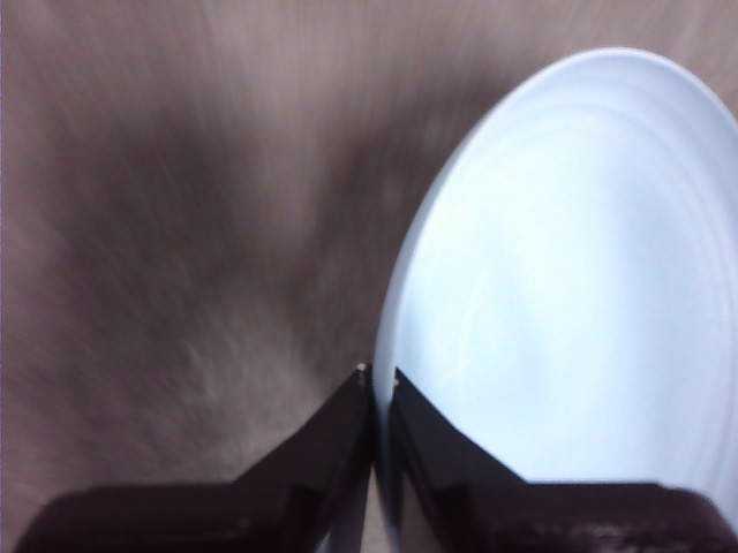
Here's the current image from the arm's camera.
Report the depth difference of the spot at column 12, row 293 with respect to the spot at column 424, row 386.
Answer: Around 2.5 centimetres deeper.
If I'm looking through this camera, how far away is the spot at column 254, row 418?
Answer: 18.8 centimetres.
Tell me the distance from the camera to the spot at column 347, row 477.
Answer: That's 9.0 centimetres.
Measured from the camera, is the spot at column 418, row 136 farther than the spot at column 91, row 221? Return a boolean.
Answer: true
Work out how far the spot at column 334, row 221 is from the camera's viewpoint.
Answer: About 20.6 centimetres from the camera.
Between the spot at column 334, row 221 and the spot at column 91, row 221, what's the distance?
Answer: ~8.6 centimetres
